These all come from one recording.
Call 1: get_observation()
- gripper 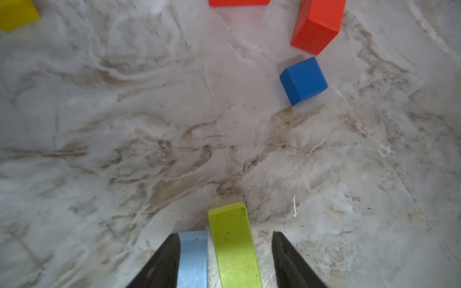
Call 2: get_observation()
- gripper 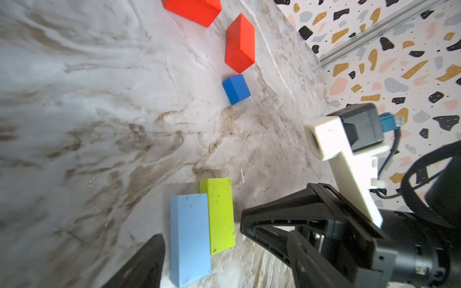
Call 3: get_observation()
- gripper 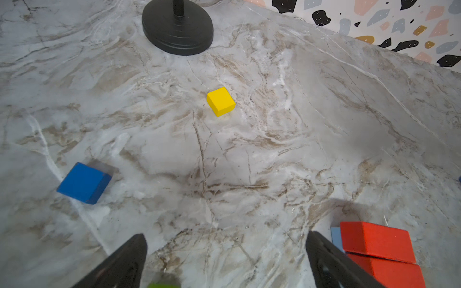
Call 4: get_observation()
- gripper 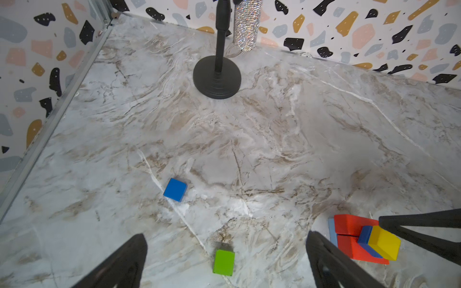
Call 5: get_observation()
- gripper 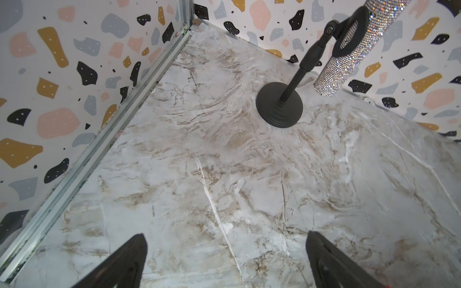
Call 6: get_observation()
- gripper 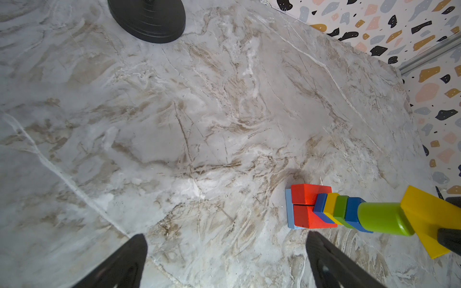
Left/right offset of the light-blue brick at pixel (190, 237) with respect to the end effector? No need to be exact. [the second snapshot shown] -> 0.03 m to the left, more or less.
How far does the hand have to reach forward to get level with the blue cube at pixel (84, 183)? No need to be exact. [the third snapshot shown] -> 0.07 m or so.
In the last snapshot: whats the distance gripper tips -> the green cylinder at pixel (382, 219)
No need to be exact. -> About 0.18 m straight-line.
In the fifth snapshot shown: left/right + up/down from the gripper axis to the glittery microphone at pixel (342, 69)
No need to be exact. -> About 0.17 m to the right and 0.08 m up.
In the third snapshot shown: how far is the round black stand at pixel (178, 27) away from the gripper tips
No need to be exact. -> Around 0.29 m to the round black stand at pixel (178, 27).
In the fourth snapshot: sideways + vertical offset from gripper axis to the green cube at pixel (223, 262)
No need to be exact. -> Needs 0.00 m to the left and 0.16 m down to point at the green cube at pixel (223, 262).
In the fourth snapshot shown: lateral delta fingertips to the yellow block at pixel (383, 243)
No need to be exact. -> Maybe 0.22 m to the right.
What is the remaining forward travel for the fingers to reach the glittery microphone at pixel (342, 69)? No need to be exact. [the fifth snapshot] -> 0.20 m along the approach axis.
